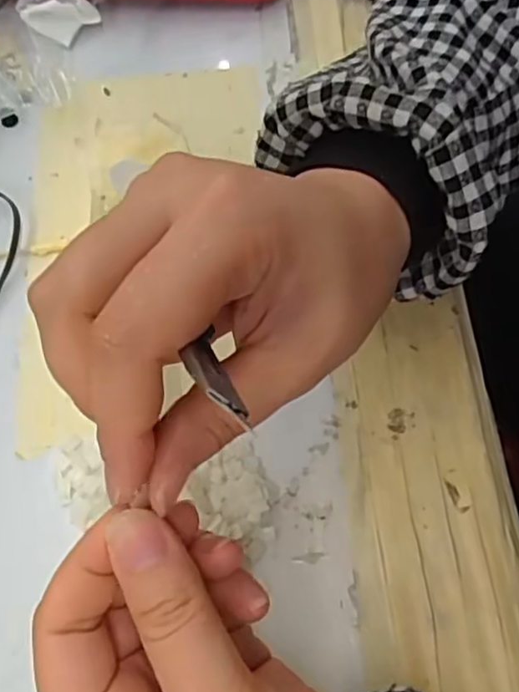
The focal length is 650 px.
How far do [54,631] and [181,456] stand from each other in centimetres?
5.8

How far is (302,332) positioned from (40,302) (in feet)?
0.225

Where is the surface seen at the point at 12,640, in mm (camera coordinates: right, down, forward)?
(-96, 115, 239)

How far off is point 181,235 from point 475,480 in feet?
0.561

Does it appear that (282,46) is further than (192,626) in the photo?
Yes

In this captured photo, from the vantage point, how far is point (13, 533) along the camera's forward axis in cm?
25.6

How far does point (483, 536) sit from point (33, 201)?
9.96 inches

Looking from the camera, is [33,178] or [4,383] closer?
[4,383]

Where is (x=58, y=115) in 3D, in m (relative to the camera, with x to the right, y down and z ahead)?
(-0.101, -0.113, 0.331)

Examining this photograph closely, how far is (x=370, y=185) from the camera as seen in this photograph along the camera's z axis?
0.211 meters

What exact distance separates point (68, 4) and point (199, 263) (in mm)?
272

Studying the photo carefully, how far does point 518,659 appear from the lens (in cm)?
23.2

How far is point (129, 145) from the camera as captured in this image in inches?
11.42

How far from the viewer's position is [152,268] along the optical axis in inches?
5.81

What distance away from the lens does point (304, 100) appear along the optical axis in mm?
234

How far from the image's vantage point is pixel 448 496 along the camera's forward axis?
0.259 m

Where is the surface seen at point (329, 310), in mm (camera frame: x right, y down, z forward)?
(19, -9, 178)

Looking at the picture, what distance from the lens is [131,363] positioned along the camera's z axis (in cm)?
14.5

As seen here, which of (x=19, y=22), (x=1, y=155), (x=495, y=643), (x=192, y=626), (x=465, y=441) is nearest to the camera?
(x=192, y=626)

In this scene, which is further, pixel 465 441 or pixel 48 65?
pixel 48 65

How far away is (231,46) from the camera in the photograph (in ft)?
1.180

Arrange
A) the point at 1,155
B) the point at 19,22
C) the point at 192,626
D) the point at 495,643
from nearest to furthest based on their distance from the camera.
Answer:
the point at 192,626
the point at 495,643
the point at 1,155
the point at 19,22

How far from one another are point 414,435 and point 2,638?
18.3 centimetres
